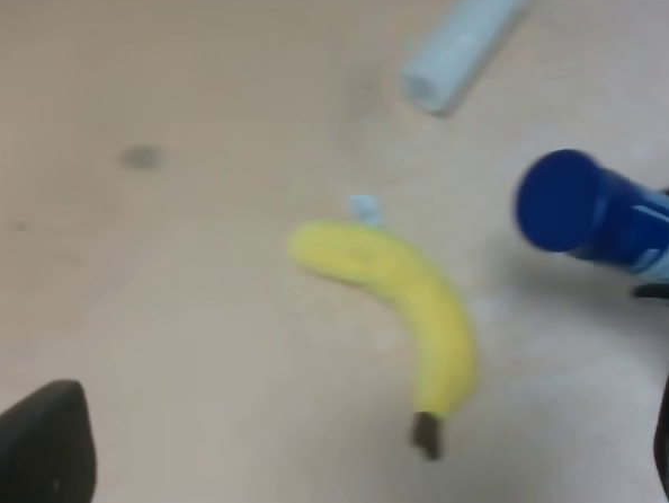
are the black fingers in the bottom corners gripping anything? no, they're spread apart with nothing visibly held between them.
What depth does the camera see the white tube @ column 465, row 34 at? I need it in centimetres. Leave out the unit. 57.9
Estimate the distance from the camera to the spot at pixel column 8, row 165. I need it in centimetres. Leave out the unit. 47.0
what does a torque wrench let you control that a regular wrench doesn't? it lets you tighten a bolt or nut to a set amount of torque.
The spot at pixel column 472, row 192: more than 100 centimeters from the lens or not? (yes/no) no
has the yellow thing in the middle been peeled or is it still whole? it looks whole and unpeeled.
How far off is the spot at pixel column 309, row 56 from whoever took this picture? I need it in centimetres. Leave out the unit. 56.9
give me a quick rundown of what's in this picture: a blurry view of a yellow banana on a pale, slightly marked surface, with a pale tube-like object above it, a small light blue bit next to it and a blue round-ended object at the right.
